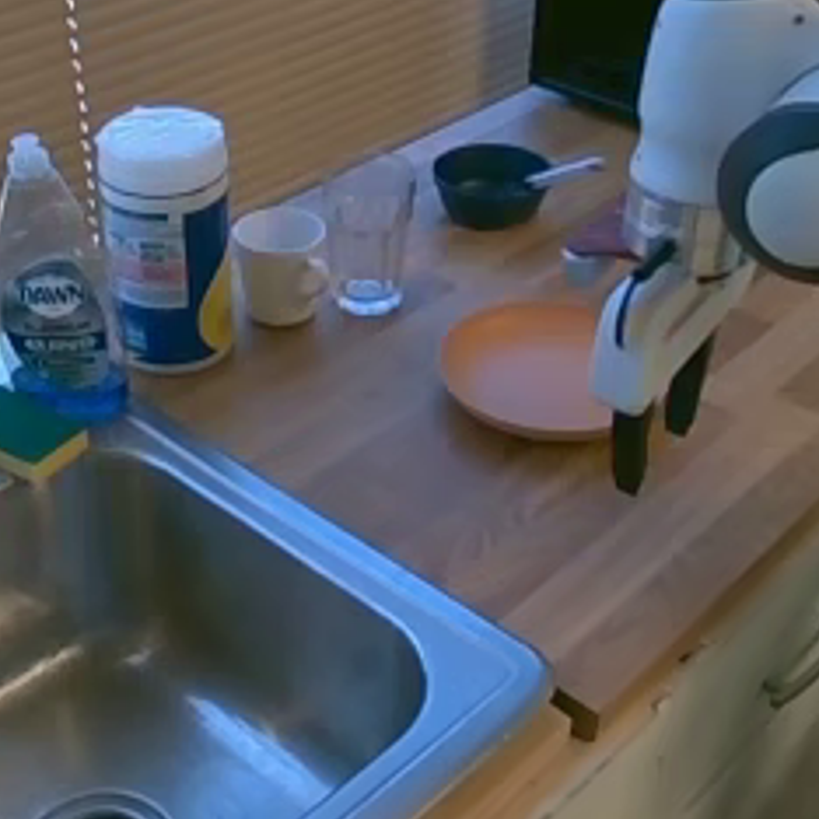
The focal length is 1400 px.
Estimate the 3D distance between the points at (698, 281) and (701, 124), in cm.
11.4
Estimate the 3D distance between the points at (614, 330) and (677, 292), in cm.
5.1
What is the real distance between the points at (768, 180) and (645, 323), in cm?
14.2
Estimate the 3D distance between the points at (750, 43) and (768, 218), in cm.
12.0
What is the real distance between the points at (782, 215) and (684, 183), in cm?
12.2
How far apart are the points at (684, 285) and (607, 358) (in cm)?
6.8
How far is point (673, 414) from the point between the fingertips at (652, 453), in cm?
4.1
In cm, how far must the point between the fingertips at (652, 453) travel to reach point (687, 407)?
4.5
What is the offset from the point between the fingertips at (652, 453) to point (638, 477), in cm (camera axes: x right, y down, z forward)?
-2.2, 1.1, -4.6
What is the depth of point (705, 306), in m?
0.92
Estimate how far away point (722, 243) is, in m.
0.86
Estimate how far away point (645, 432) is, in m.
0.93
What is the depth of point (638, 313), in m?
0.84
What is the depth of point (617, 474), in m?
0.96
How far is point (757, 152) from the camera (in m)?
0.74
